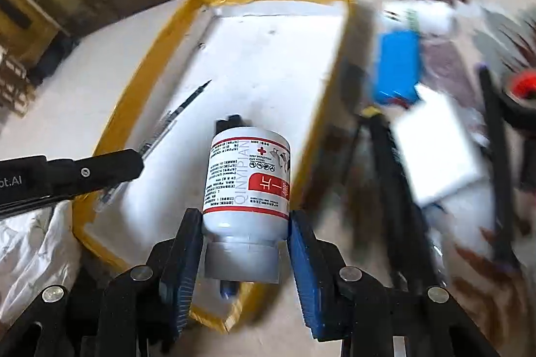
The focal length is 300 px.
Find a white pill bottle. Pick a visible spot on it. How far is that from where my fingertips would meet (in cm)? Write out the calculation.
Where the fingertips would meet: pixel (246, 230), depth ≈ 12.9 cm
White pill bottle: pixel (248, 176), depth ≈ 11.4 cm
Forward = object depth − fingertip depth = 11.4 − 12.9 = -1.5 cm
Right of the fingertips ≈ 0.1 cm
Down from the fingertips ≈ -2.5 cm
Total distance = √(forward² + right² + down²) = √((-1.5)² + 0.1² + (-2.5)²) = 2.9 cm
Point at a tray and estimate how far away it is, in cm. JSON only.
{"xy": [267, 44], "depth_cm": 29.2}
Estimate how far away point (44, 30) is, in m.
2.183
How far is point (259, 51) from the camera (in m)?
0.293
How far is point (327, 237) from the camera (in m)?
0.187
